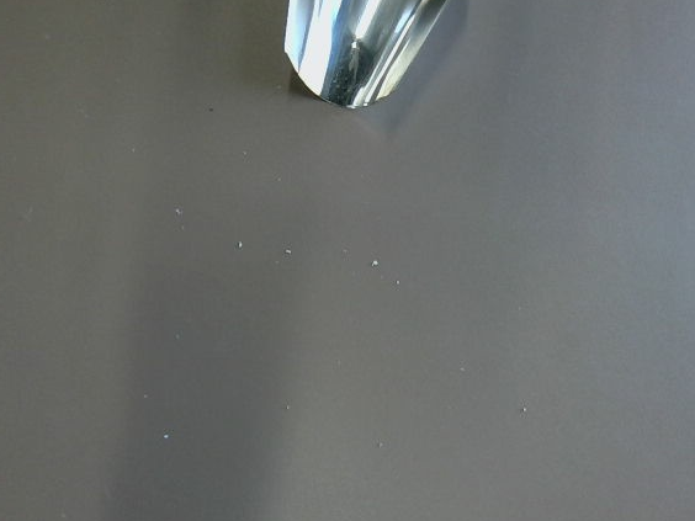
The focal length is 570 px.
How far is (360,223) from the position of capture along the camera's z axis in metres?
0.337

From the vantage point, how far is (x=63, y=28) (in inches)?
13.84

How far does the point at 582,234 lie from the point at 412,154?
11.0cm

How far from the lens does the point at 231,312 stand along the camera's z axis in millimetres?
339

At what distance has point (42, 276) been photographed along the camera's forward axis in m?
0.346

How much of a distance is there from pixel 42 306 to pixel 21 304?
0.013 m

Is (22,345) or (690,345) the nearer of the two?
(690,345)

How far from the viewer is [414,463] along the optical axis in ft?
1.080

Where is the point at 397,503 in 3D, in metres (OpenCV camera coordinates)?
(0.029, 0.140, 0.328)

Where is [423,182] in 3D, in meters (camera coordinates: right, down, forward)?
(0.045, -0.046, 0.336)

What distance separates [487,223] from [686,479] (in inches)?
7.30

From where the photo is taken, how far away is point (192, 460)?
33.6 centimetres

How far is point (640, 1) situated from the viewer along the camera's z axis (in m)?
0.333

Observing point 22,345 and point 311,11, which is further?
point 22,345

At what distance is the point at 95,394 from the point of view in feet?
1.118

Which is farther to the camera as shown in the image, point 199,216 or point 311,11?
point 199,216

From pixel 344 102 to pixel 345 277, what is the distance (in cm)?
10.2

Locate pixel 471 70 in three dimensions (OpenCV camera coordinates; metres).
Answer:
(0.074, -0.113, 0.337)

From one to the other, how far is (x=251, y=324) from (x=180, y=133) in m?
0.123

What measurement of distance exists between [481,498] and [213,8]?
33.1cm

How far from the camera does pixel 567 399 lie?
0.326 m
